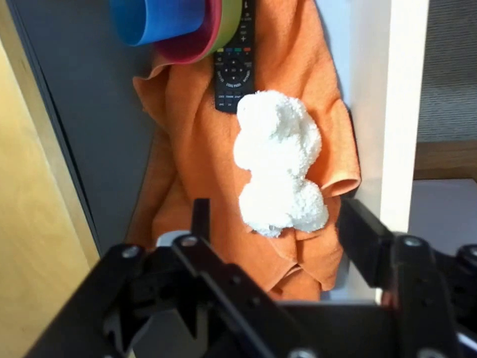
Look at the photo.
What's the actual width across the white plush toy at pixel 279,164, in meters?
Something like 0.088 m.
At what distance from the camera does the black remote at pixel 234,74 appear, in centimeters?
Roughly 41.6 cm.
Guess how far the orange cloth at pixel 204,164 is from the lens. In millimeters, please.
Depth: 461 mm.
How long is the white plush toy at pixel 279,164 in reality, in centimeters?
Estimated 15.0 cm.
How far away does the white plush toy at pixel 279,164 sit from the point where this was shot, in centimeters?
It's 39.3 cm away.
